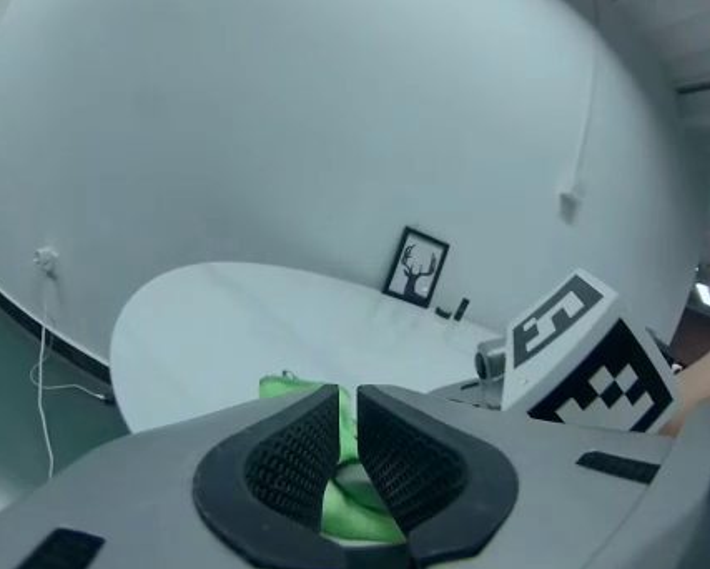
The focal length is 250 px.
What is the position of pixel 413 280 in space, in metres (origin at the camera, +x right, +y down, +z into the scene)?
(0.172, -0.011, 0.735)

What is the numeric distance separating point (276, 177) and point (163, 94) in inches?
17.65

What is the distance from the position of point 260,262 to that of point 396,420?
67.9 cm

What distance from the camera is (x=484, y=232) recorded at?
0.74m

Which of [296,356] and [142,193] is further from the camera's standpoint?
[142,193]

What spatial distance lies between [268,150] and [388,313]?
0.53 metres

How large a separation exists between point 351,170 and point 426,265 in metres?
0.35

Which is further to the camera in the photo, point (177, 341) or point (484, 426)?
point (177, 341)

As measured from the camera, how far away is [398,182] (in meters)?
0.67

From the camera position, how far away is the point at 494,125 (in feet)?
2.10

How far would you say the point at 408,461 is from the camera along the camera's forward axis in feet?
0.25

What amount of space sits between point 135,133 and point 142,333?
0.72 meters

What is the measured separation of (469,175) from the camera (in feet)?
2.24

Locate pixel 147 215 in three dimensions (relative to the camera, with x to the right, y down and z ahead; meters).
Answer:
(-0.625, -0.198, 0.602)

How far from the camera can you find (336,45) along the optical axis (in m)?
0.52

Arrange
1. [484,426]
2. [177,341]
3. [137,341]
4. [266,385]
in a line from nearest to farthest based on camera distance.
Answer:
[484,426] → [266,385] → [137,341] → [177,341]

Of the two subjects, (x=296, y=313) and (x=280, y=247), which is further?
(x=280, y=247)

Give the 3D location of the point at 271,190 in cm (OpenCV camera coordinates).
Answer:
(-22.7, -25.6, 63.5)

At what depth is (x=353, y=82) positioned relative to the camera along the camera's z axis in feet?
1.86

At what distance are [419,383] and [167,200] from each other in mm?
789

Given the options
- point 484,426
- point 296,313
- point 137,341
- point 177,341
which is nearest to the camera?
point 484,426

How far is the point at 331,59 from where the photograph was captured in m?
0.54

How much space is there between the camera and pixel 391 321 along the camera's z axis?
0.56 meters
